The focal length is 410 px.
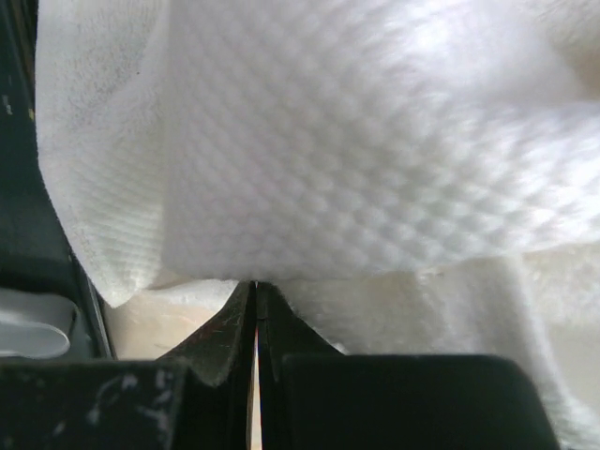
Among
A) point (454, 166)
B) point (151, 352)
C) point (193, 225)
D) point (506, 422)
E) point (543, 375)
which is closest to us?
point (506, 422)

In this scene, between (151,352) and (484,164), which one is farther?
(151,352)

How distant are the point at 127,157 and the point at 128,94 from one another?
2.1cm

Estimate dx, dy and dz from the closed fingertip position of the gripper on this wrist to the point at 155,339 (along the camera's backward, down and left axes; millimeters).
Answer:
(-56, 38, 60)

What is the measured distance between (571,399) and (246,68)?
0.491ft

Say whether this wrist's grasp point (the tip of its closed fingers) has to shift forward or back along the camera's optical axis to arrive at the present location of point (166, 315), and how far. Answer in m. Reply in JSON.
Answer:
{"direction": "forward", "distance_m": 0.051}

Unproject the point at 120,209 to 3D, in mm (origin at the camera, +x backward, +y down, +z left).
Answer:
(-144, -6, 66)

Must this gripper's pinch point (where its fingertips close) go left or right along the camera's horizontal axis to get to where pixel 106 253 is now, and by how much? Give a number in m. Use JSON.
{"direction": "left", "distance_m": 0.060}

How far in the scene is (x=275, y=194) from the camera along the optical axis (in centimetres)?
10.9

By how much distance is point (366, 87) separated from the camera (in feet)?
0.318

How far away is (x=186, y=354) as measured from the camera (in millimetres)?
77

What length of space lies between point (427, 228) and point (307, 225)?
30 millimetres

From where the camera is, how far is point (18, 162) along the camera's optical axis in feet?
0.496

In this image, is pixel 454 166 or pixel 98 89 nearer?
pixel 454 166

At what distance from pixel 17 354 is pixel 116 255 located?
0.213ft

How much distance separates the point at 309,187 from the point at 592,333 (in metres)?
0.135

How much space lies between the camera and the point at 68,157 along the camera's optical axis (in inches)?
5.27

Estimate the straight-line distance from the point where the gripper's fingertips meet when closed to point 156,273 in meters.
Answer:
0.046

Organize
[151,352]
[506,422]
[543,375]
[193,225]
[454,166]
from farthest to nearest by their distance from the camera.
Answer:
[151,352] → [543,375] → [193,225] → [454,166] → [506,422]

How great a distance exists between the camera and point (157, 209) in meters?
0.146

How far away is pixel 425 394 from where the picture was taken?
3.3 cm

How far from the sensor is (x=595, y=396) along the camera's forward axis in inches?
5.90

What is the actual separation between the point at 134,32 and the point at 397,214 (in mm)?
99

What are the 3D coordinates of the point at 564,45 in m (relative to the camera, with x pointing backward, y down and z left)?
(-0.160, -0.068, -0.100)

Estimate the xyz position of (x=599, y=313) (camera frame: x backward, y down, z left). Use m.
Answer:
(-0.159, 0.033, -0.112)

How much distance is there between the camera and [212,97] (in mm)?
111

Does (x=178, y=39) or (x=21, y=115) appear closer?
(x=178, y=39)
